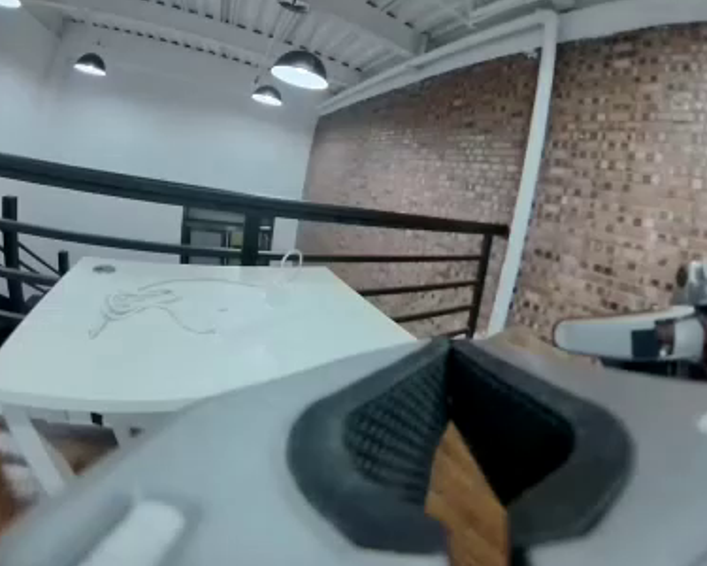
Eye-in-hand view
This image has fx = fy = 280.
Input: Compute the norm of the vector from pixel <553, 93> to pixel <362, 112>. I need it in metres. Leave out the unit.
Output: 2.91
Input: Compute the depth of pixel <487, 66> in camera coordinates. I need it in metres. Leave out the unit.
Output: 1.65
Input: Camera distance of pixel <362, 112> (metres)? Leave out the unit.
Output: 3.56
